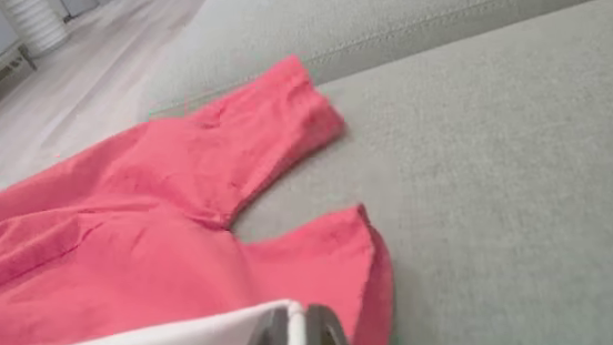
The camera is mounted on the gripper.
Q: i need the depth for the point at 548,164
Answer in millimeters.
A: 234
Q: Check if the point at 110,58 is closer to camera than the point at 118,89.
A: No.
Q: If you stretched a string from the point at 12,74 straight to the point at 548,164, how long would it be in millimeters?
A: 3578
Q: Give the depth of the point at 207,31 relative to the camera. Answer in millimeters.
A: 746
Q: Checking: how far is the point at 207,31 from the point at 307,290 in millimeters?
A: 609
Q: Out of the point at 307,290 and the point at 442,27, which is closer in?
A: point at 307,290
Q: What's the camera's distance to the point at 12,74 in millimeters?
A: 3274
